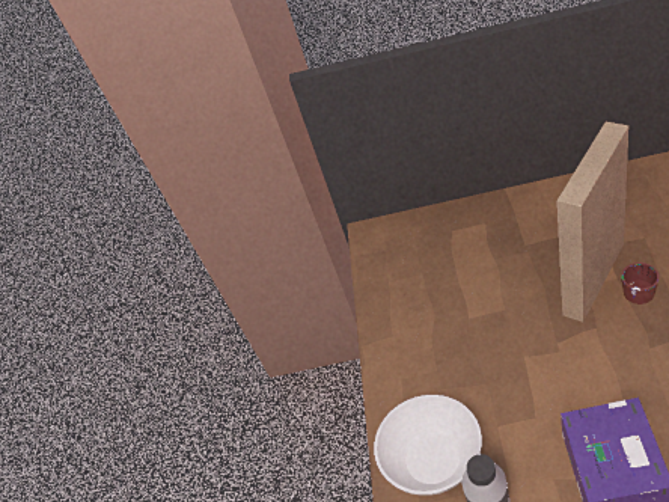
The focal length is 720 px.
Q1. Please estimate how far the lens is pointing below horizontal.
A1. 44°

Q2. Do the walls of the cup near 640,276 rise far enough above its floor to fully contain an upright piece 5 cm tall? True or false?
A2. false

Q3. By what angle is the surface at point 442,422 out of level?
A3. 48°

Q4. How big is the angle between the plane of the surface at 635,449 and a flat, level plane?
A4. 0°

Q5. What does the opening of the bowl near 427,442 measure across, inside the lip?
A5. 12 cm

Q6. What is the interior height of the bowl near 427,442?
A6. 4 cm

